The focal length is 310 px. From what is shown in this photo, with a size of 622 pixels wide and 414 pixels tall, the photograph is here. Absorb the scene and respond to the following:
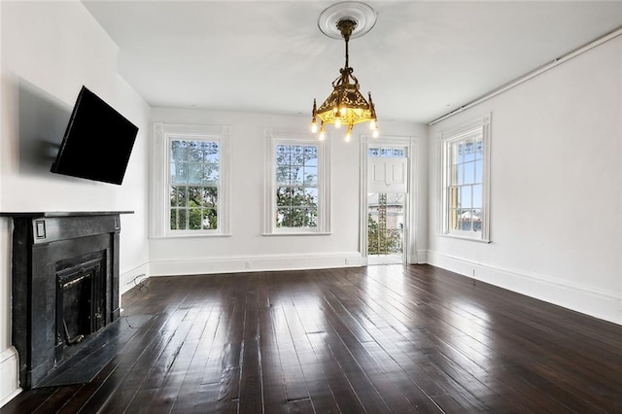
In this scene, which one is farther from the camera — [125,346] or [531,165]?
[531,165]

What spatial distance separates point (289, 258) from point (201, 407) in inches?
157

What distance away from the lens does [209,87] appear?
4.47 m

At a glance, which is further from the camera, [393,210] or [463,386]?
[393,210]

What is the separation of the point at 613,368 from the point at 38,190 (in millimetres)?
4326

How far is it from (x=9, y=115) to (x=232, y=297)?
2.83 metres

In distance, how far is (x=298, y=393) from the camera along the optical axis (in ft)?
6.32

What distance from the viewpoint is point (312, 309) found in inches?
138

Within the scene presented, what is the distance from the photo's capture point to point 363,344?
2607 mm

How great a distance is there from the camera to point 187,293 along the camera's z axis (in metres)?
4.16

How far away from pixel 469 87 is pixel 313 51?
2541 mm

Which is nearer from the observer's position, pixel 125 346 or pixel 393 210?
pixel 125 346

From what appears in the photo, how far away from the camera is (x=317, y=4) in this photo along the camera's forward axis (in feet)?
8.59

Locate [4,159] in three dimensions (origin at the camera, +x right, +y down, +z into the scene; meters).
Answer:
(-1.87, -0.29, 1.86)

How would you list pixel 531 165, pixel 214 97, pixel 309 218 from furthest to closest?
pixel 309 218 > pixel 214 97 > pixel 531 165

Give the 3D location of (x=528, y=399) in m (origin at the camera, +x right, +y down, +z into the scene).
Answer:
(1.32, 1.17, 1.86)

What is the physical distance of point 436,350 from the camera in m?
2.50

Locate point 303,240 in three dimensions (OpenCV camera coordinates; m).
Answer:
(-0.14, 0.64, 5.87)

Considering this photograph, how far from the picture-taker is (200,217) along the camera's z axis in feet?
18.3

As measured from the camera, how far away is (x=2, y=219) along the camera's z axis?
1.87m

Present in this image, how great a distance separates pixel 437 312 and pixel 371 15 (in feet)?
10.2

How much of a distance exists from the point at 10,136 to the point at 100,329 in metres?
1.87

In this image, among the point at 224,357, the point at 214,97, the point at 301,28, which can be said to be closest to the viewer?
the point at 224,357
